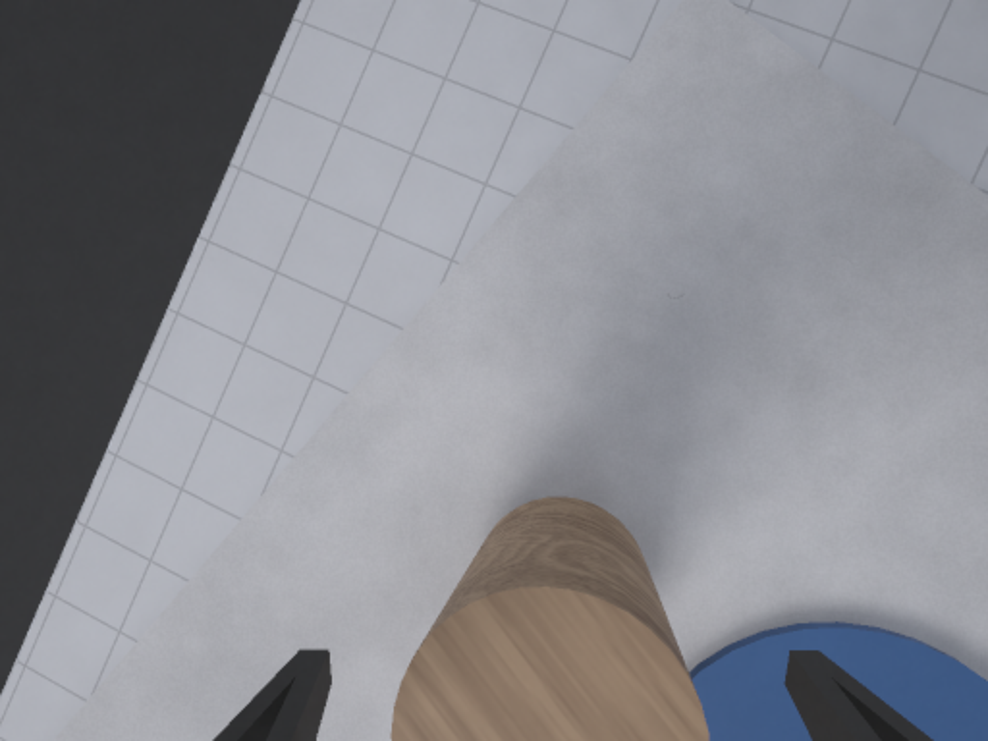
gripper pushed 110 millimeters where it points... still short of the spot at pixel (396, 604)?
no

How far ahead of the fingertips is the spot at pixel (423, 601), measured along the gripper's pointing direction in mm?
around 65 millimeters

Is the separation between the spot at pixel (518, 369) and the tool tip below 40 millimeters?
no

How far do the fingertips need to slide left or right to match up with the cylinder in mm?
left 2 millimeters

